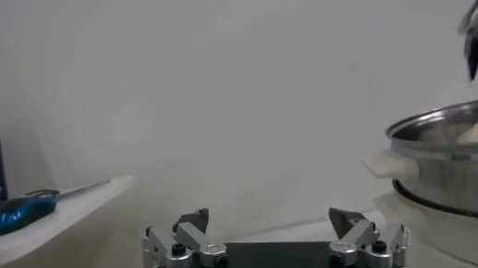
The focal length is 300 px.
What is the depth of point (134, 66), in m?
0.68
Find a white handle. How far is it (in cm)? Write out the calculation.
Location: (386, 164)
Edges: (363, 162), (417, 165)
Size in the image = √((417 − 363)² + (165 − 162)²) = 54 px
True size ≈ 6.5 cm
Depth = focal length × true size ÷ size in the image = 300 × 6.5 ÷ 54 = 36.1 cm
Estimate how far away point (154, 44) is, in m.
0.67
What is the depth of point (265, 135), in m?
0.68
